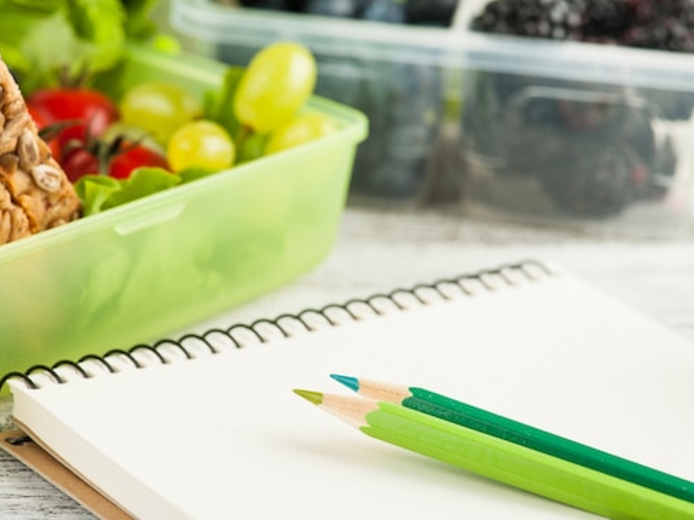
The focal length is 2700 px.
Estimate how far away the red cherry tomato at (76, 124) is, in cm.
60.8
